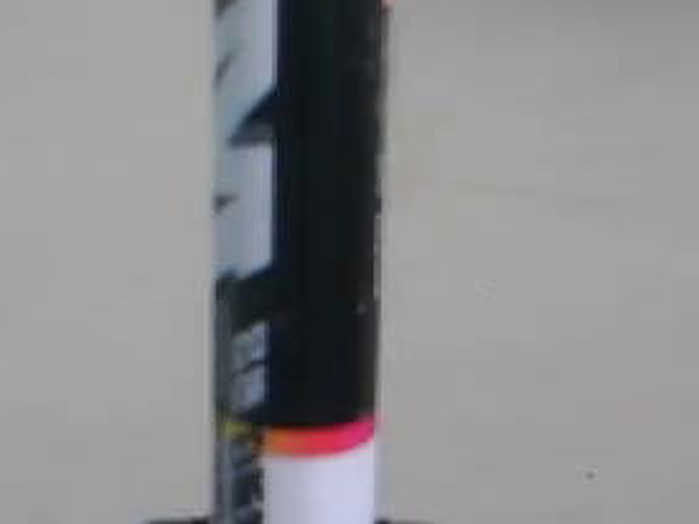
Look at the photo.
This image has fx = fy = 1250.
The range from the camera to the marker near x=306, y=240 is 95 millimeters.
Comparing pixel x=466, y=248 with pixel x=227, y=8, the object at greater depth is pixel x=466, y=248.
The direct distance between the marker near x=306, y=240 and pixel x=186, y=482 works out to 262 millimeters.
Pixel x=11, y=405 is at a depth of 359 millimeters.
The range from the camera to pixel x=644, y=431 is 303 millimeters.
Along the camera's viewing axis, pixel x=433, y=34 is 303 millimeters out.
Pixel x=186, y=482 is at a depth of 345 millimeters.
